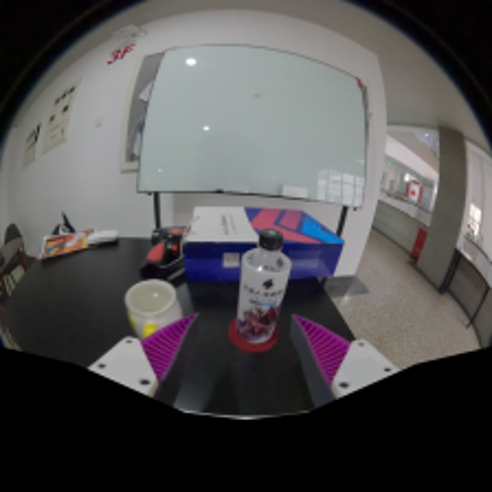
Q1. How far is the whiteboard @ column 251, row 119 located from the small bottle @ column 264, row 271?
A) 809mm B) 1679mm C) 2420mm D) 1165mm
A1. A

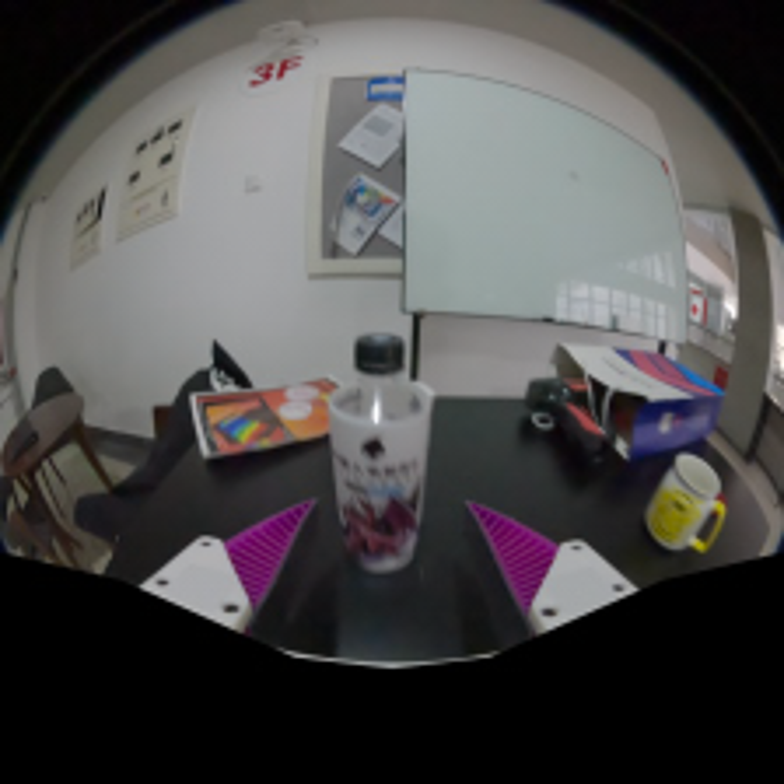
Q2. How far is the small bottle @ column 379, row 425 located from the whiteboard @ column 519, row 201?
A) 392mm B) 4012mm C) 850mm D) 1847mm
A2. C

